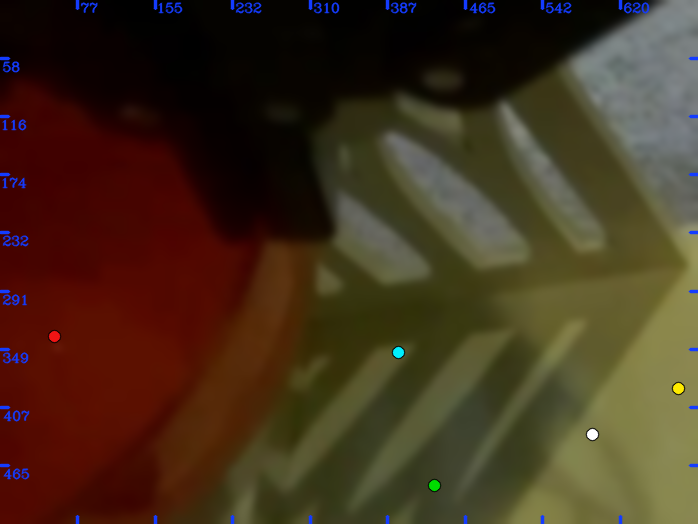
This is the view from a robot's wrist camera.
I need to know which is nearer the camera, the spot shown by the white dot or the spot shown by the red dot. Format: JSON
{"estimate": "spot shown by the red dot"}
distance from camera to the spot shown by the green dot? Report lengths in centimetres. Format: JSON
{"estimate_cm": 60.9}
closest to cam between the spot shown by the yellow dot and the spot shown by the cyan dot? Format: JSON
{"estimate": "spot shown by the yellow dot"}
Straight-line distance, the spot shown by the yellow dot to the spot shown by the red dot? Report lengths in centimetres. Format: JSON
{"estimate_cm": 39.8}
